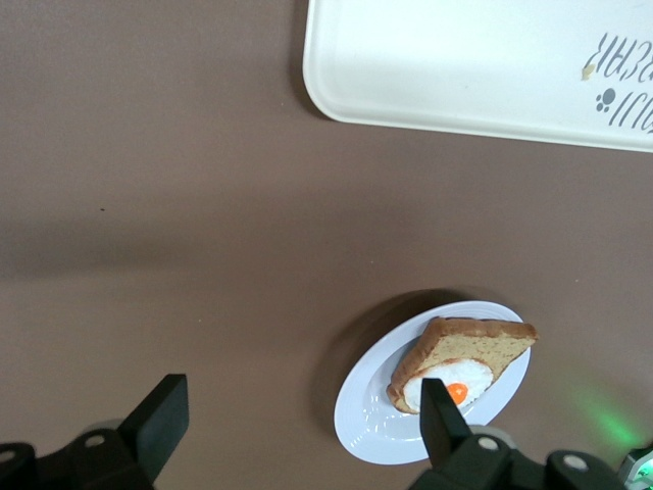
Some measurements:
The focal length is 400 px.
Question: Guess how far the egg slice is from the lens.
A: 38.4 centimetres
B: 19.3 centimetres
Answer: A

Question: Forward gap along the tool axis between gripper tips and the plate at pixel (380, 434)?
A: 24.2 centimetres
B: 79.7 centimetres
C: 144.8 centimetres
D: 43.9 centimetres
Answer: A

Question: If the end effector should aim straight at the plate at pixel (380, 434), what in-plane move is needed?
A: 6.3 centimetres to the right; 15.6 centimetres up
B: 6.3 centimetres to the left; 15.6 centimetres up
C: 6.3 centimetres to the left; 15.6 centimetres down
D: 6.3 centimetres to the right; 15.6 centimetres down
Answer: D

